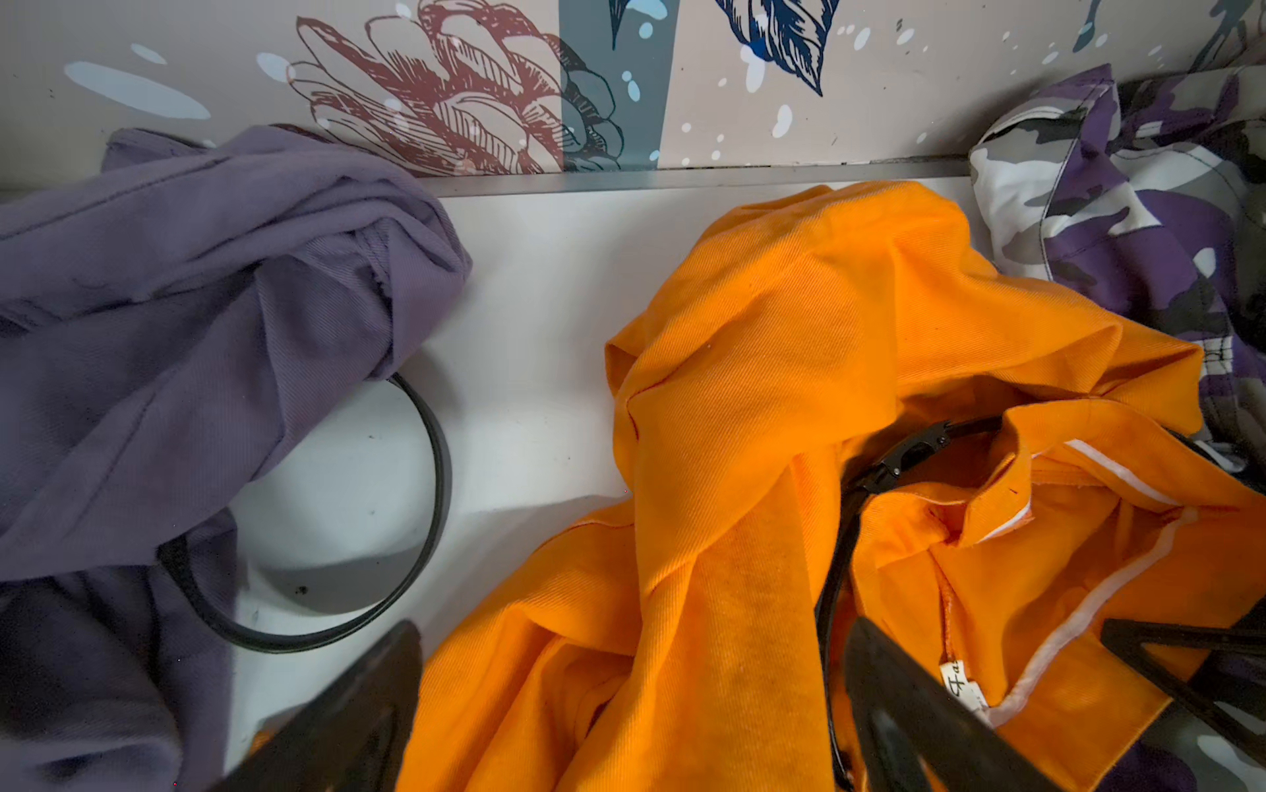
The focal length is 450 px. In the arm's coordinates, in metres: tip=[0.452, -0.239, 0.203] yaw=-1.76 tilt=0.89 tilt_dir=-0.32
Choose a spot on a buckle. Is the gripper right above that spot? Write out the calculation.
Buckle: pixel (910, 449)
Going straight down, the gripper lands at: (587, 615)
Gap right in the picture ~ 0.178 m
Gap up in the picture ~ 0.079 m
Picture right, in the arm's axes = (cos(yaw), sin(yaw)) = (cos(-1.76), sin(-1.76)) = (-0.188, -0.982)
Picture up, in the arm's axes = (-sin(yaw), cos(yaw)) = (0.982, -0.188)
Move = gap right * picture right + gap up * picture up = 0.178 * (-0.188, -0.982) + 0.079 * (0.982, -0.188) = (0.044, -0.190) m
Target = tip + move = (0.452, -0.239) + (0.044, -0.190) = (0.496, -0.429) m
Distance to move = sqrt(0.044**2 + (-0.190)**2) = 0.195 m
Lined up (within 0.02 m)? 0.195 >= 0.02, so no
